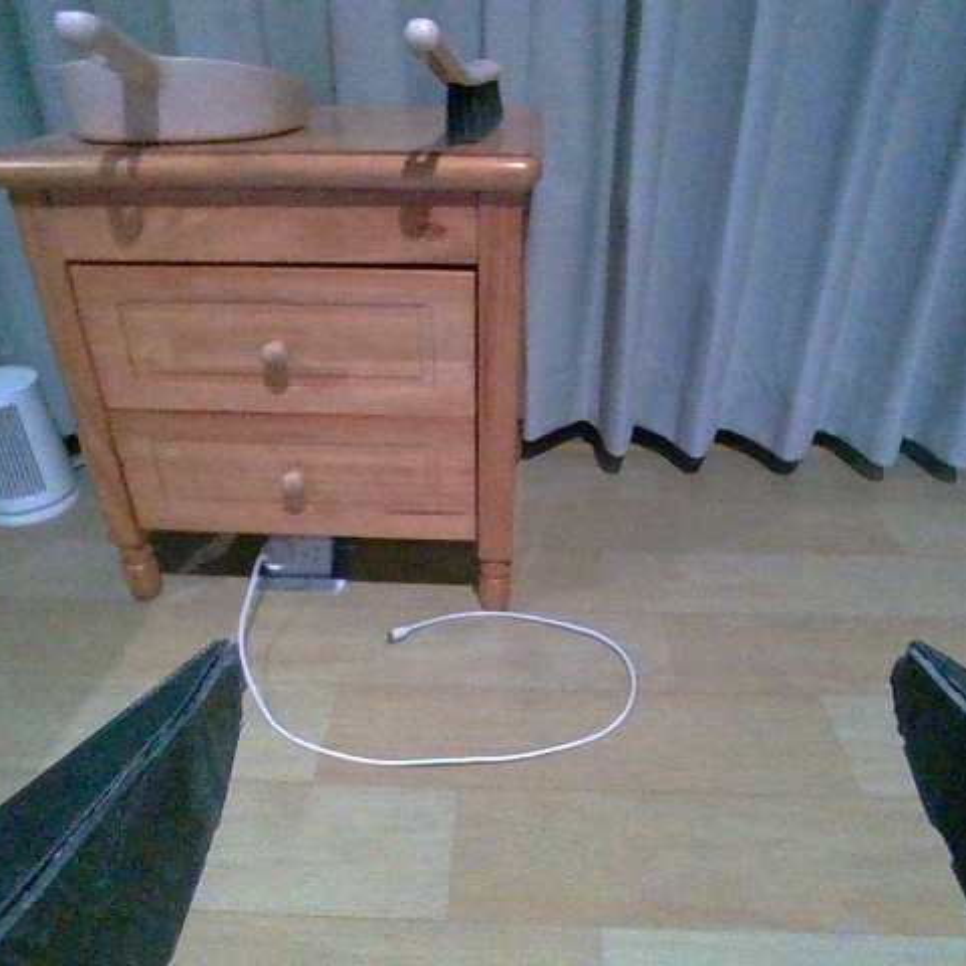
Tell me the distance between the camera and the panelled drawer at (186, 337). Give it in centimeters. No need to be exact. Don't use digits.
seventy-eight centimetres
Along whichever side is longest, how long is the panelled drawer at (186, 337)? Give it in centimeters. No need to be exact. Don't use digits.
thirty-eight centimetres
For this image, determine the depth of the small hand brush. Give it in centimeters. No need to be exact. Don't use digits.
seventy-eight centimetres
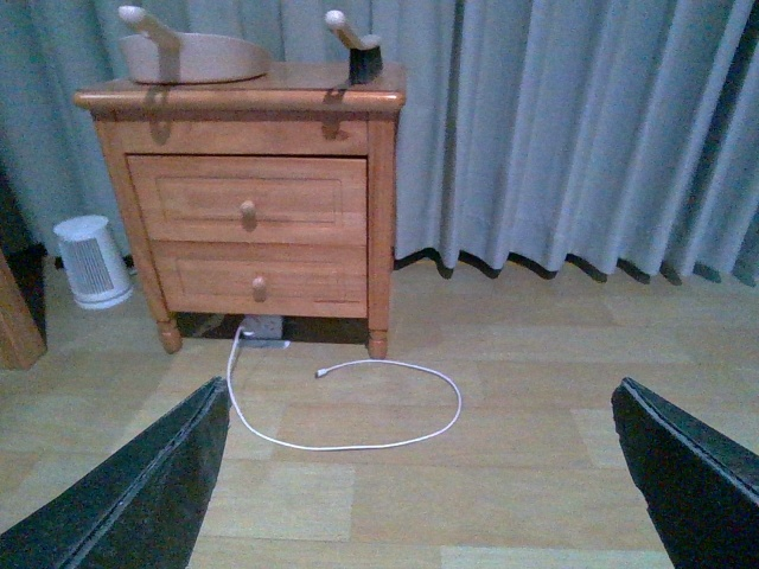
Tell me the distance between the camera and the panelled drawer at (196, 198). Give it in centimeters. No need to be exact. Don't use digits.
seventy-eight centimetres
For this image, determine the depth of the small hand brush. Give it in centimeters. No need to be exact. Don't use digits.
seventy-six centimetres
